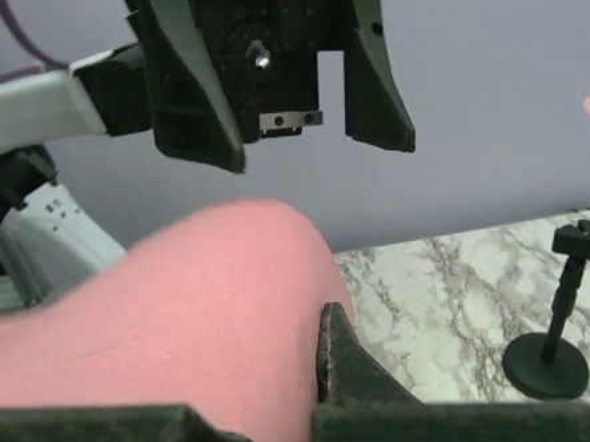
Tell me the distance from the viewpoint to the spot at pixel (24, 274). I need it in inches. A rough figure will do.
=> Maybe 34 in.
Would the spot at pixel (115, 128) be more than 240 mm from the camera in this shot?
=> Yes
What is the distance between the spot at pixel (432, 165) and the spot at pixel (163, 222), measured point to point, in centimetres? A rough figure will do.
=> It's about 46 cm.
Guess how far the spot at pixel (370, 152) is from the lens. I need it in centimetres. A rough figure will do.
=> Around 86 cm.
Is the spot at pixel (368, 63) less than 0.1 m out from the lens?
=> No
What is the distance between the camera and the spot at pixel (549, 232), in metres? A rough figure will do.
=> Estimated at 0.90 m.
